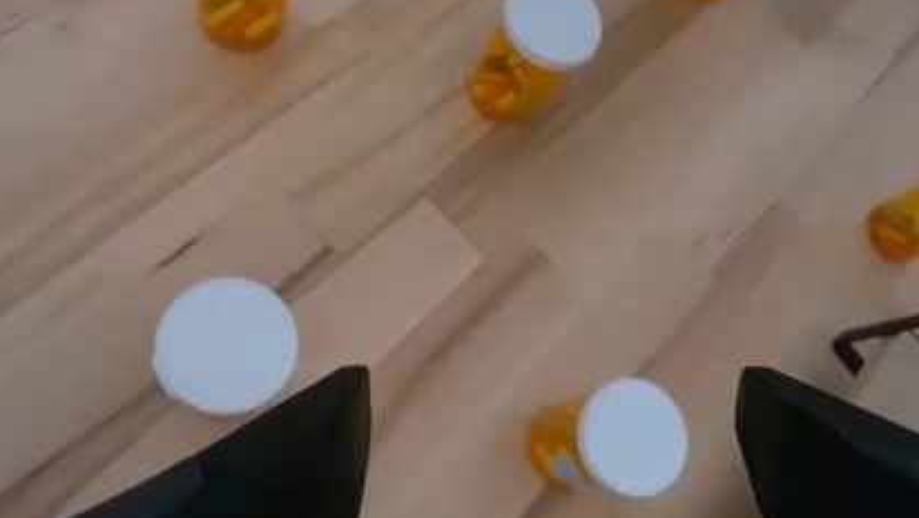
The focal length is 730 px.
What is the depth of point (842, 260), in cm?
42.8
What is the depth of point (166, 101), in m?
0.317
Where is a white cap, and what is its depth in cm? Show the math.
Location: (224, 342)
Opposite edges: (156, 335), (295, 357)
Apparent size = √((295 - 156)² + (357 - 335)²) = 141 px
Physical size ≈ 4.4 cm
Distance from the camera = focal length · physical size / apparent size = 730 · 4.4 / 141 = 22.8 cm
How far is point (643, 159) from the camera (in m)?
0.397
